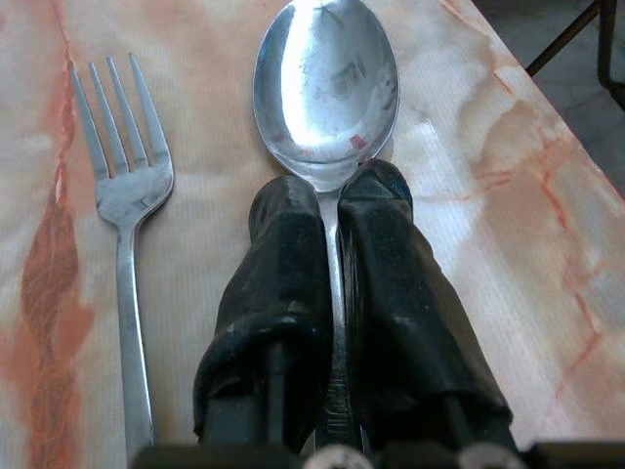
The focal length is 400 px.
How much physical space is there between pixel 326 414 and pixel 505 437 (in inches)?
1.30

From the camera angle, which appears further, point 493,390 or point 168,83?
point 168,83

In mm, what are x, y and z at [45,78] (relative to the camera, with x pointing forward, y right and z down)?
(147, -97, -55)

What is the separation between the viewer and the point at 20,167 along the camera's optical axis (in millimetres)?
125

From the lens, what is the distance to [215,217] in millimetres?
108

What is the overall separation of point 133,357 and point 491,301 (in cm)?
8.4

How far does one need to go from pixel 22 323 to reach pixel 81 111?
0.238ft

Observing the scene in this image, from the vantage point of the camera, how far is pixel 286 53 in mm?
125

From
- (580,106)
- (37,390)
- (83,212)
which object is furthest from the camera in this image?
(580,106)

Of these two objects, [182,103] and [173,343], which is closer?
[173,343]

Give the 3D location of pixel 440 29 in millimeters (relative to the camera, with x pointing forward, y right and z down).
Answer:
(140, 46, -70)

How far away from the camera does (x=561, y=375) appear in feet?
0.277

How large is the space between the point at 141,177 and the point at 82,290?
0.112 feet

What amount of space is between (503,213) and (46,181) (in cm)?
13.2

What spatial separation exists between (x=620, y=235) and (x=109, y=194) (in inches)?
5.31

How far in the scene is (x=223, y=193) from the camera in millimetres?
111

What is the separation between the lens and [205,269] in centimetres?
10.1

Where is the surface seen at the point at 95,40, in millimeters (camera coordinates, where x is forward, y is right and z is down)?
(156, -83, -73)

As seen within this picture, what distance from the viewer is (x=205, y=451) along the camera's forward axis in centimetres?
5.0

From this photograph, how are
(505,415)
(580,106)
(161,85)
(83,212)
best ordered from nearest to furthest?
(505,415) < (83,212) < (161,85) < (580,106)

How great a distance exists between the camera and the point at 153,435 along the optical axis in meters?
0.083

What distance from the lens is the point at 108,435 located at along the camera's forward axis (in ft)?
0.275
